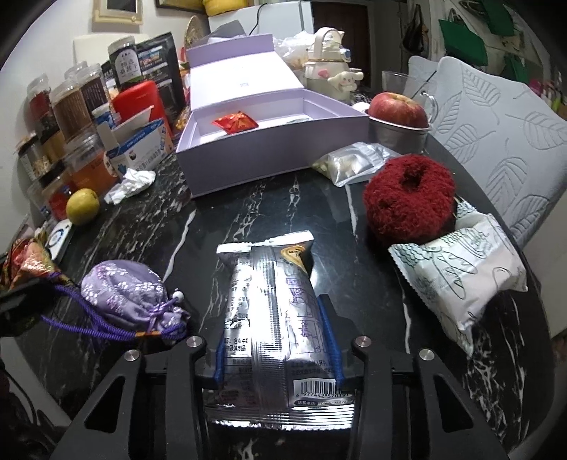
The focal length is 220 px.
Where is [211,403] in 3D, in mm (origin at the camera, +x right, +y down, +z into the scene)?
(-28, 67, 69)

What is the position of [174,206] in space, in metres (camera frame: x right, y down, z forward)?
(-0.119, -0.040, 0.225)

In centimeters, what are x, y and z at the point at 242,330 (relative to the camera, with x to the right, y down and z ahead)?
(-1.4, 3.5, 8.0)

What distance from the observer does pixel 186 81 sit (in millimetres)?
489

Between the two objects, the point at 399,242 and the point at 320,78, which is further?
the point at 320,78

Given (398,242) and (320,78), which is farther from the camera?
(320,78)

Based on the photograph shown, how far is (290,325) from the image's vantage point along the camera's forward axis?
0.083 meters

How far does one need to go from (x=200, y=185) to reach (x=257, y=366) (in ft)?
0.652

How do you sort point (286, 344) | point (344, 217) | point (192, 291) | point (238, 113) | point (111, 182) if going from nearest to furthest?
point (286, 344)
point (192, 291)
point (344, 217)
point (111, 182)
point (238, 113)

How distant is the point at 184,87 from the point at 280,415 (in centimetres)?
75.2

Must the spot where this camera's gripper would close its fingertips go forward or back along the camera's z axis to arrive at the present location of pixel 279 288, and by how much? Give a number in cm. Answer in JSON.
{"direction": "back", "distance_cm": 3.5}

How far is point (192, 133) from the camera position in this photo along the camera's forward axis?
0.294m

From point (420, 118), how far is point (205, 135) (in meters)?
0.358

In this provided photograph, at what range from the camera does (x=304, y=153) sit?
226 millimetres

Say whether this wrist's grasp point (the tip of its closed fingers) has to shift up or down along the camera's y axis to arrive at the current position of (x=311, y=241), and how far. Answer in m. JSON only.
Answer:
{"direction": "up", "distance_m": 0.037}

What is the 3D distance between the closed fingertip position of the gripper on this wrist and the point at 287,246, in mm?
35

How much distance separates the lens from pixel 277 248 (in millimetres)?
116

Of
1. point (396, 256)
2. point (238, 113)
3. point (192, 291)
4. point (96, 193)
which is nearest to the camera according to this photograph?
point (396, 256)

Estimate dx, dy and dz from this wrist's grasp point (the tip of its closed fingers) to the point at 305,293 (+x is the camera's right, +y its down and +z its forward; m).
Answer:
(0.011, -0.013, -0.033)

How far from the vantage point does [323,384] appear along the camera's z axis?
0.228 feet

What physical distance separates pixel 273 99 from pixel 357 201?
296 mm

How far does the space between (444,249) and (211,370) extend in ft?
0.440

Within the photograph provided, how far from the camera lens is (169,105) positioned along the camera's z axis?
1.278ft

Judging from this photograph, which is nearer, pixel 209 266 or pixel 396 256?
pixel 396 256

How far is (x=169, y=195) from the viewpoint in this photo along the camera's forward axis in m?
0.242

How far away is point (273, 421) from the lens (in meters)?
0.063

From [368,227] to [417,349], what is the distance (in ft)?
0.343
